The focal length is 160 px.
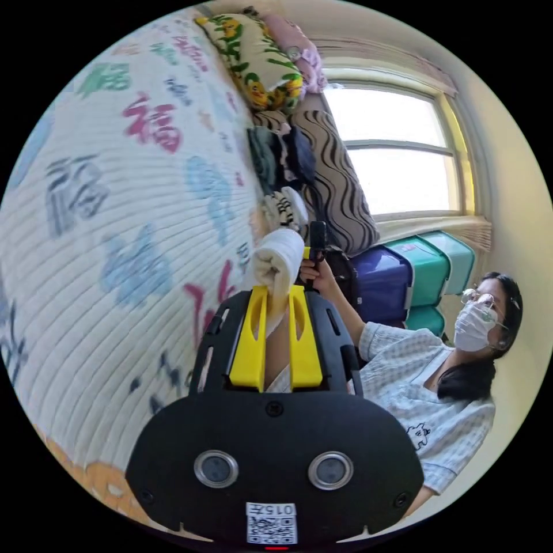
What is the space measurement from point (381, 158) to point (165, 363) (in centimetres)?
207.0

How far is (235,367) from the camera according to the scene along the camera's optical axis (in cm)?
6.5

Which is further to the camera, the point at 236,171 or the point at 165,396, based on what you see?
the point at 236,171

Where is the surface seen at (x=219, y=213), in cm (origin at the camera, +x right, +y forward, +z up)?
(-12.3, 30.9, 14.5)

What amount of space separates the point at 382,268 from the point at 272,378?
2.906 ft

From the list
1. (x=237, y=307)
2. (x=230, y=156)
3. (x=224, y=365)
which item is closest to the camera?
(x=224, y=365)

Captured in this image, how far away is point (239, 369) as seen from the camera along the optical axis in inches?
2.53

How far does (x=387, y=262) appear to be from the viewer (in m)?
0.911

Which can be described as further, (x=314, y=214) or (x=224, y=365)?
(x=314, y=214)

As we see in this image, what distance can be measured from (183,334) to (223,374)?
0.165 m

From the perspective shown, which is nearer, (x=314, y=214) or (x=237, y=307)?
(x=237, y=307)

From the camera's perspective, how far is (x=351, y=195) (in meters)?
0.952

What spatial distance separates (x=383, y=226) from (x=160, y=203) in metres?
1.511

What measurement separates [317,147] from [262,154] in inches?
19.57

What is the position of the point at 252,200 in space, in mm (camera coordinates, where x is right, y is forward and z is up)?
(-89, 523, 286)

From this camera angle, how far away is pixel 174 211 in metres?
0.189

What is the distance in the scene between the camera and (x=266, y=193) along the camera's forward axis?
0.718 metres

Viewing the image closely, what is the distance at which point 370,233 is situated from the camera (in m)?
1.033

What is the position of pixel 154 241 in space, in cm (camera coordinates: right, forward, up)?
(-14.8, 15.8, 4.9)

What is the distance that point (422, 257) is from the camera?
80.4 centimetres

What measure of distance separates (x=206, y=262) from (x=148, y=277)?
113mm

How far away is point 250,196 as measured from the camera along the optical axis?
20.12 inches

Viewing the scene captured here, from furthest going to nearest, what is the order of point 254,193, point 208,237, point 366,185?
point 366,185
point 254,193
point 208,237
